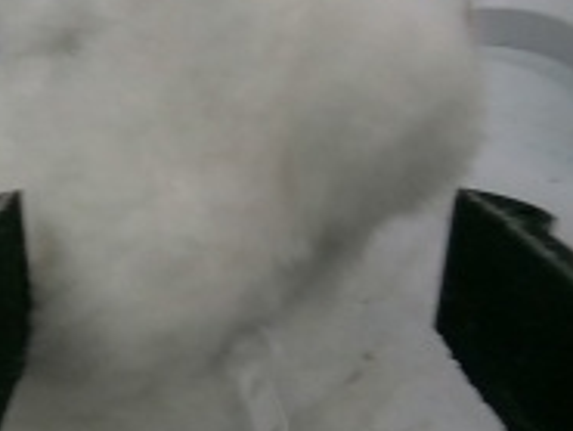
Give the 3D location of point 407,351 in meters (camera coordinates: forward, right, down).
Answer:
(0.183, 0.031, 0.036)

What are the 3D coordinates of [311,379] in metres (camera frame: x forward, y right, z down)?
(0.182, 0.006, 0.044)

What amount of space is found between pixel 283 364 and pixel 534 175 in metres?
0.099

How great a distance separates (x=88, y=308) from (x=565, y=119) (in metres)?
0.179

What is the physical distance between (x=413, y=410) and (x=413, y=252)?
54 mm

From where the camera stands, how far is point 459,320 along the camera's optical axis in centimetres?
11.2

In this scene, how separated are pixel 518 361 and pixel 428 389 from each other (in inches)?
3.19

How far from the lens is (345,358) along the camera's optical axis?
18.5cm

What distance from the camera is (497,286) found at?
101 mm

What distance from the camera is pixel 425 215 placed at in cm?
22.0

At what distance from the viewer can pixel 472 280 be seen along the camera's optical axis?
0.107 m

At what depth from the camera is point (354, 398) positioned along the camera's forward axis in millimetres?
175

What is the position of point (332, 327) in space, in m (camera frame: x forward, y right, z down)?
(0.194, 0.013, 0.032)

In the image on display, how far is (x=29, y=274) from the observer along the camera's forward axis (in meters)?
0.122

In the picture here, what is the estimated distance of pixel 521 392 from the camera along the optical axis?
95mm

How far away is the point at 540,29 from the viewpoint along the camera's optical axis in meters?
0.266
